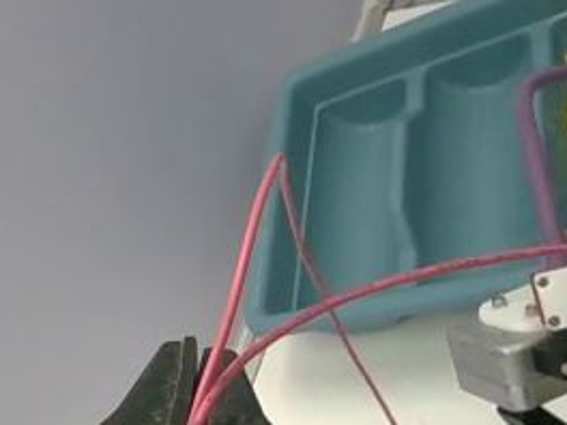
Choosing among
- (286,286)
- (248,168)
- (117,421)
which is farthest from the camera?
(248,168)

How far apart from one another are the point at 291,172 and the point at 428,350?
0.723 feet

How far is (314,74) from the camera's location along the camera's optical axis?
0.852 m

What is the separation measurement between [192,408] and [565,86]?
0.678m

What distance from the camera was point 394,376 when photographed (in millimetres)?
729

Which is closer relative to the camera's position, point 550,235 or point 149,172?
point 550,235

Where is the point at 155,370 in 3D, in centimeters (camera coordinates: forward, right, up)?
(12.5, -1.9, -2.4)

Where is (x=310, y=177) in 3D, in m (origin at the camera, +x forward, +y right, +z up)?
(0.841, 0.025, 0.034)

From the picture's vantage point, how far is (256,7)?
0.886 m

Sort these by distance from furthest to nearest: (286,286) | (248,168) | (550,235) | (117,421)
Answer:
(248,168) > (286,286) > (550,235) > (117,421)

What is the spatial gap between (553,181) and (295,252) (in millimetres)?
241

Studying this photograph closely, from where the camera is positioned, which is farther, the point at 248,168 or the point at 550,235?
the point at 248,168

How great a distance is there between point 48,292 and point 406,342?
312 mm

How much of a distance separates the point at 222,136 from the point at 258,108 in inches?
2.44

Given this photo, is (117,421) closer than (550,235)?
Yes

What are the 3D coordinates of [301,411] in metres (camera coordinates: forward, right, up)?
(0.766, 0.016, -0.183)

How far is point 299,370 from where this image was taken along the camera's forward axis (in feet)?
2.602

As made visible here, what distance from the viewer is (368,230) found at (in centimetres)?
81.0

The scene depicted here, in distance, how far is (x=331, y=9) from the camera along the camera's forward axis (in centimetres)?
98.2

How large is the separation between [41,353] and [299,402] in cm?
24.1

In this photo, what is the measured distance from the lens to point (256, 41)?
2.909 feet

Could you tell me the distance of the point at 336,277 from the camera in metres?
0.788

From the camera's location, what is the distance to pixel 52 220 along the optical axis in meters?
0.695
